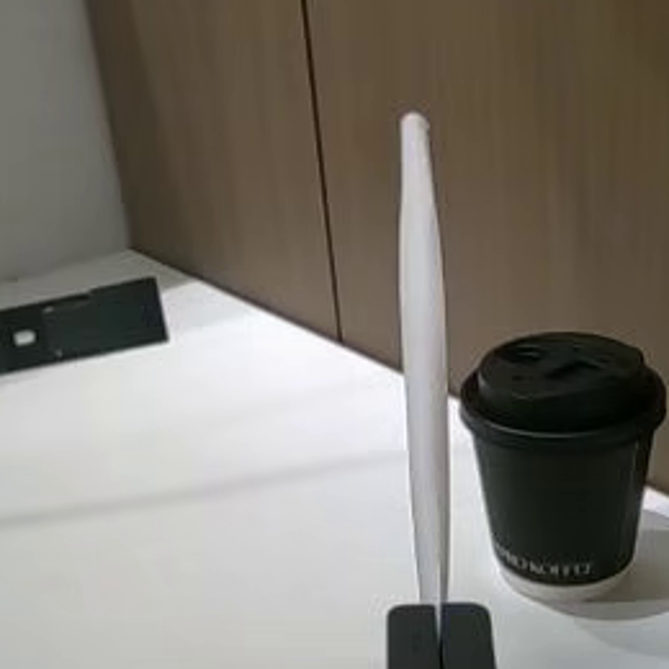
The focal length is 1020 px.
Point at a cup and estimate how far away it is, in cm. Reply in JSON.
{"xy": [559, 407], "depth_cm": 41.7}
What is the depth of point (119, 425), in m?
0.66
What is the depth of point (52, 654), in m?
0.47
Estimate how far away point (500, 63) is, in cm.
52.7
